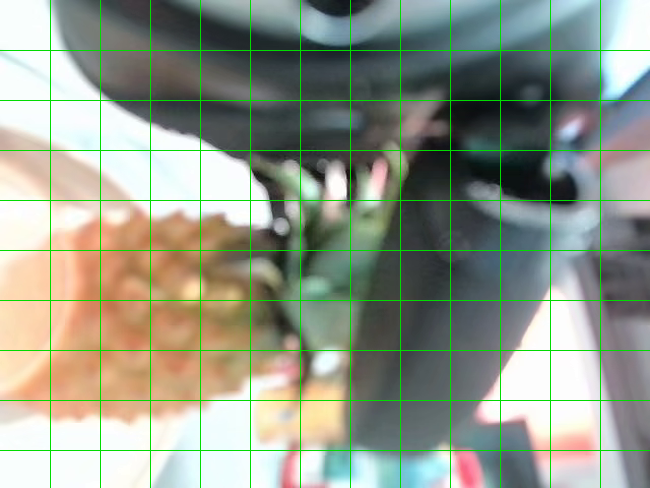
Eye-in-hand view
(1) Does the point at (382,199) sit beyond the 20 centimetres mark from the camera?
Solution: No.
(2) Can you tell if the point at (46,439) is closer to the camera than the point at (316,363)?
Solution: No.
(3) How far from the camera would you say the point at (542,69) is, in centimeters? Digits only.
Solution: 4.0
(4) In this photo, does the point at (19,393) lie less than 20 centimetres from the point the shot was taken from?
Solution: Yes.
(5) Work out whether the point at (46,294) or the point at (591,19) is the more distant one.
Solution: point at (46,294)
